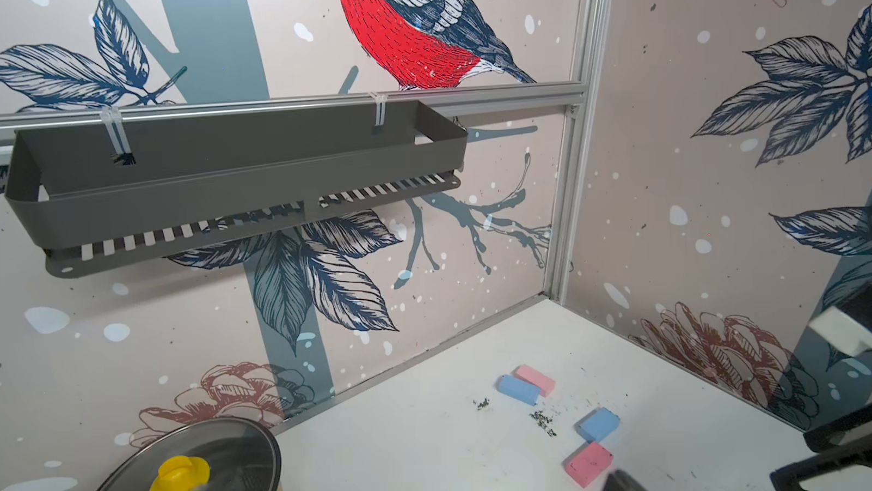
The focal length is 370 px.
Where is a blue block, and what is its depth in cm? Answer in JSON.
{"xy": [511, 387], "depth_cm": 60.4}
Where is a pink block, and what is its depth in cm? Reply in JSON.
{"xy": [591, 461], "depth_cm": 48.1}
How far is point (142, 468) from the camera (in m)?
0.362
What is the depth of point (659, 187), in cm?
64.6
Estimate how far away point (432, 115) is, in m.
0.477
